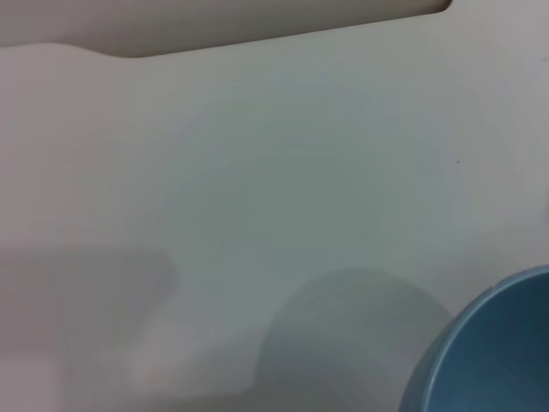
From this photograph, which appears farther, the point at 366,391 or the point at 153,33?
the point at 153,33

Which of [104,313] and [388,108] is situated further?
[388,108]

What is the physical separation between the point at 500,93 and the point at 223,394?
362mm

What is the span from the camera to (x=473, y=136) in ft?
1.412

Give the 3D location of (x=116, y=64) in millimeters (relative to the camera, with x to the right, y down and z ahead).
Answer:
(-105, -99, 363)

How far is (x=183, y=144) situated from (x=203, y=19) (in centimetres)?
13.2

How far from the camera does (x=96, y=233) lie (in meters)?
0.297

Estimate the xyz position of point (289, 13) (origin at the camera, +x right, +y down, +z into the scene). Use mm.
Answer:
(18, -168, 452)

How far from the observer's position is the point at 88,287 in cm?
28.1

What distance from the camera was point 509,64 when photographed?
1.630 feet

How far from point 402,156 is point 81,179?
0.752 ft

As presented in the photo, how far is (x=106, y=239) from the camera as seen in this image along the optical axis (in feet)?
0.974

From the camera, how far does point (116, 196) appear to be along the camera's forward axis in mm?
312

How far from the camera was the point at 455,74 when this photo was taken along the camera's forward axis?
0.466m

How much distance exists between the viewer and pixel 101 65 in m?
0.360

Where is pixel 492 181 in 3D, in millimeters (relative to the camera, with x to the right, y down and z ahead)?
(174, -21, 410)

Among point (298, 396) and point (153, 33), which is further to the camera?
point (153, 33)

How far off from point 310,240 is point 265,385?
0.314 feet

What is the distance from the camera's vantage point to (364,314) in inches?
12.58

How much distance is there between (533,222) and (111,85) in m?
0.324

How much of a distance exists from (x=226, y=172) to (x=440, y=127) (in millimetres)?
191
